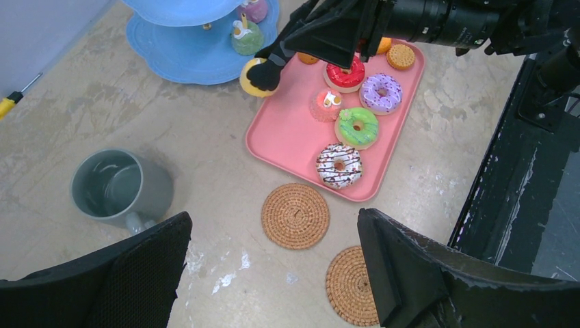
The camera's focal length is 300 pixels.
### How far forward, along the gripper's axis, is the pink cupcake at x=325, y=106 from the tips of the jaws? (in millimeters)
297 mm

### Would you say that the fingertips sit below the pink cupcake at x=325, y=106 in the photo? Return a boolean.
true

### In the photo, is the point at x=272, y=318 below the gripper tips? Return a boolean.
true

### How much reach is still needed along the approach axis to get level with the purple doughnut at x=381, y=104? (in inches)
12 in

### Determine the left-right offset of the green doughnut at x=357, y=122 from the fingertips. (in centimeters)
11 cm to the right

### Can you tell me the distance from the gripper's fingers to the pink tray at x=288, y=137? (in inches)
13 in

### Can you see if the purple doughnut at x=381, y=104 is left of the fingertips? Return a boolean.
false

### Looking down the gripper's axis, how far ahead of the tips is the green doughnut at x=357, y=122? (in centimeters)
28 cm

